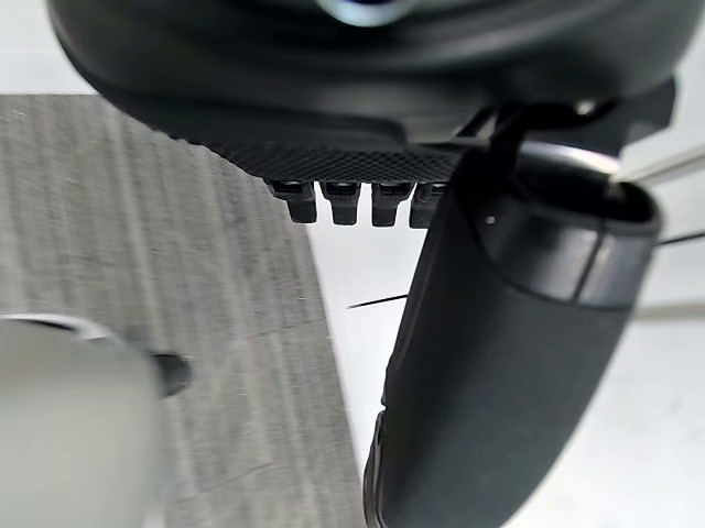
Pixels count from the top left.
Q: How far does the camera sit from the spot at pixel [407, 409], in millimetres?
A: approx. 64 mm
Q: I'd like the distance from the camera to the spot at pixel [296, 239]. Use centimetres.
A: approx. 64.8 cm
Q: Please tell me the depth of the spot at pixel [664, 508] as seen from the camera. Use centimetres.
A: approx. 18.4 cm
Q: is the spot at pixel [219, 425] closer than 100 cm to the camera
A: yep
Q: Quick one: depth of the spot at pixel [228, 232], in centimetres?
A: approx. 59.5 cm
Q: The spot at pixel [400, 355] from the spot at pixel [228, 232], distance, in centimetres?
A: approx. 59.6 cm
